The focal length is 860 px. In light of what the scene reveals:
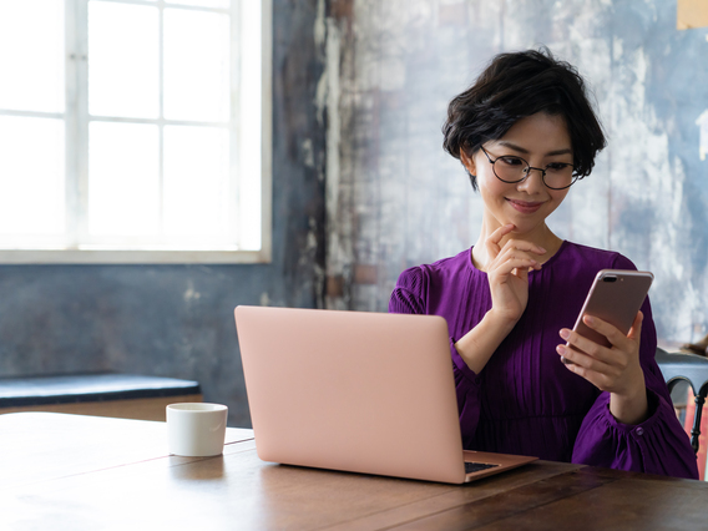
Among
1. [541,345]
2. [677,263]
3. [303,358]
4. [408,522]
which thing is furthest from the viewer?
[677,263]

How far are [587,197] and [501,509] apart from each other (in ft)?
8.09

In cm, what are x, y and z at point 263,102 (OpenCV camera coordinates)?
(-43, -77, 407)

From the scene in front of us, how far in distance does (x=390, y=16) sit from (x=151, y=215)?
1462 millimetres

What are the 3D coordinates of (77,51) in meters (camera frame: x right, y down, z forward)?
(-1.18, -0.91, 3.67)

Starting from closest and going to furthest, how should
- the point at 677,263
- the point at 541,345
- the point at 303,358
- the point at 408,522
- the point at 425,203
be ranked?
1. the point at 408,522
2. the point at 303,358
3. the point at 541,345
4. the point at 677,263
5. the point at 425,203

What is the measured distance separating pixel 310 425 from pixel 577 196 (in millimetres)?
2367

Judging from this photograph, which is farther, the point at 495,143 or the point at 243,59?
the point at 243,59

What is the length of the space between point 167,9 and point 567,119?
274cm

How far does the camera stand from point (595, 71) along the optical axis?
331cm

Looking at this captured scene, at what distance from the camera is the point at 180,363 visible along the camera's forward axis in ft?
12.8

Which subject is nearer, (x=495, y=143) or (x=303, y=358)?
(x=303, y=358)

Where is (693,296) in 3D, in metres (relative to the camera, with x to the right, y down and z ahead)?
(1.20, 0.11, 3.03)

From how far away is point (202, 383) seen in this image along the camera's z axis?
3963mm

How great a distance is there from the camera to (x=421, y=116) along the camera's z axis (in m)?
3.97

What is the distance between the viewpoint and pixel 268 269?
13.6 feet

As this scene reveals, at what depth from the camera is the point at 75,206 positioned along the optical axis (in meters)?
3.69

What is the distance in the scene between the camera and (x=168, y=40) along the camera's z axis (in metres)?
3.93

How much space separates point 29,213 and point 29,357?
23.8 inches

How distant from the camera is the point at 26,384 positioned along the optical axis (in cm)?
319

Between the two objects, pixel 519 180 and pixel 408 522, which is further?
pixel 519 180

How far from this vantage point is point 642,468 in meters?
1.43

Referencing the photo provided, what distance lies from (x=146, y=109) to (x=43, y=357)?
118 centimetres
